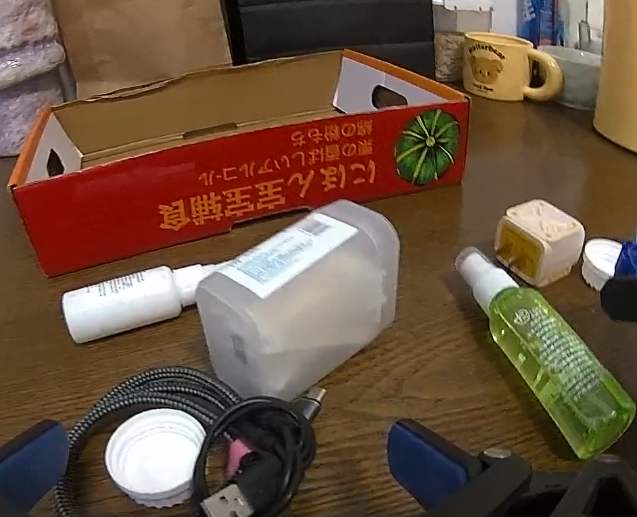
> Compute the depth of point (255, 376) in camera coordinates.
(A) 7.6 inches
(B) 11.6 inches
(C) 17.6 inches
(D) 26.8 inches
A
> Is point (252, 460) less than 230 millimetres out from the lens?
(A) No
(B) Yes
B
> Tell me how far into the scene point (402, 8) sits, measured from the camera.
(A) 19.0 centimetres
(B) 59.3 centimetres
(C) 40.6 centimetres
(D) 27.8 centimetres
B
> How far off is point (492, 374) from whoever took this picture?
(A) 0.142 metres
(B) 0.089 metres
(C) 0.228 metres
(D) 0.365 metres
C
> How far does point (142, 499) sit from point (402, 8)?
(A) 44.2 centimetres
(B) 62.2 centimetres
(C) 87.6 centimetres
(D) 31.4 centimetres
B
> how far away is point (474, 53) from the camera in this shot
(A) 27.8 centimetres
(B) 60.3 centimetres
B
